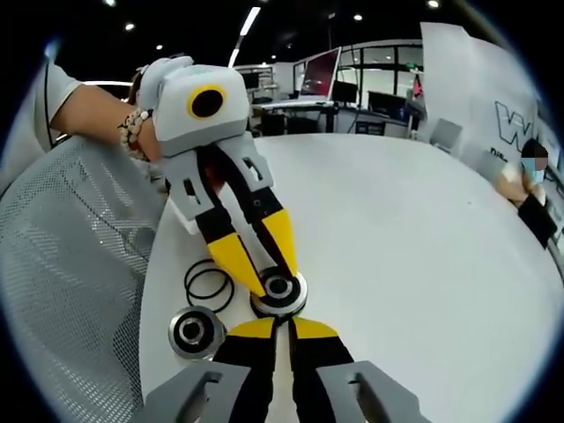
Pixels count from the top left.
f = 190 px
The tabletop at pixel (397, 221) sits 214 millimeters from the camera.
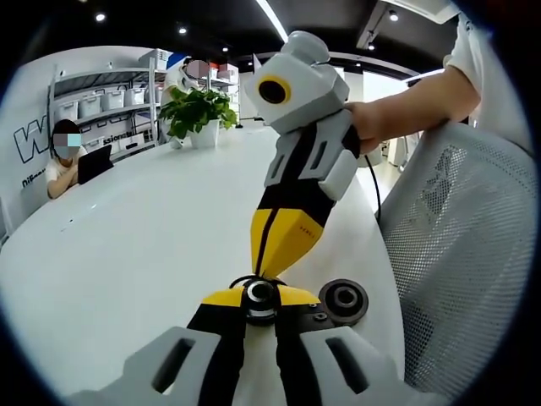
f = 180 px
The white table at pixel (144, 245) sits 189 millimeters from the camera.
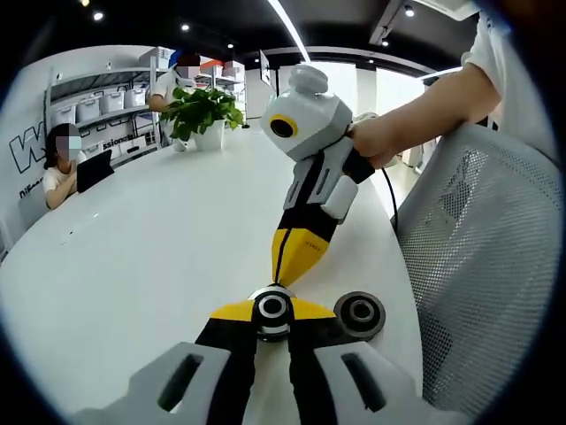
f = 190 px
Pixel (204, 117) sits 623 millimeters from the camera.
